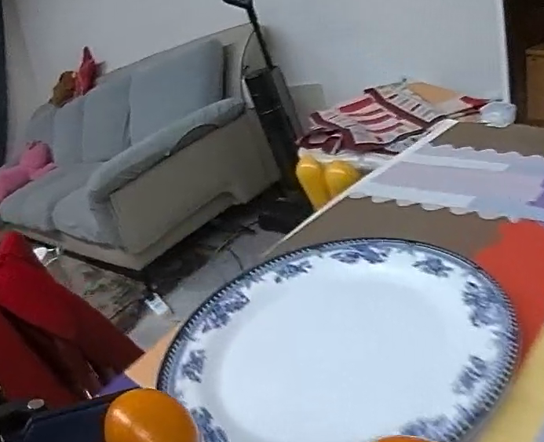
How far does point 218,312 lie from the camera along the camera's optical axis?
340 millimetres

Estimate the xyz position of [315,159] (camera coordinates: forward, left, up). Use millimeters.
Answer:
(1325, -112, 168)

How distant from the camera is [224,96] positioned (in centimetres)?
222.5

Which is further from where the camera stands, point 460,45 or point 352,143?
point 460,45

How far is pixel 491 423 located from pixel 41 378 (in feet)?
1.484

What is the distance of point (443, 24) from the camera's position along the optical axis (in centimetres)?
150.1

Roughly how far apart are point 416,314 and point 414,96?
1.352m

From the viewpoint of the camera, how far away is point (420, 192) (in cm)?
44.9

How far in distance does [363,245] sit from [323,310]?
0.227 ft

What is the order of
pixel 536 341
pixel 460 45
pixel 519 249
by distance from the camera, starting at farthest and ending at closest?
pixel 460 45, pixel 519 249, pixel 536 341

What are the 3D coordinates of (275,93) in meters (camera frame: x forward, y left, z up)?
(1.895, 0.006, 0.506)

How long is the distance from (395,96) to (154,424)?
1.535m

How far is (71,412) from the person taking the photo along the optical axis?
16.1 centimetres

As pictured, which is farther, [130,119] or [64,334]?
[130,119]

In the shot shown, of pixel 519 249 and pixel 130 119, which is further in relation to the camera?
pixel 130 119

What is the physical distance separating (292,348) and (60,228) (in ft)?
7.438

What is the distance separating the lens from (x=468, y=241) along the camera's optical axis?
13.75 inches

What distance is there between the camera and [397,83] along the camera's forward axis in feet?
5.394

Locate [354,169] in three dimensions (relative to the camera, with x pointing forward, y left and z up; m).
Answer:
(1.235, -0.205, 0.133)

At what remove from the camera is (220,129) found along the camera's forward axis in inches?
79.01

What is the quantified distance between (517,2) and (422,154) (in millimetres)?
820

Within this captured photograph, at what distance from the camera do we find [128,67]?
9.387 feet

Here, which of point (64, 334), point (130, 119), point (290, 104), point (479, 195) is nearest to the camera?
point (479, 195)
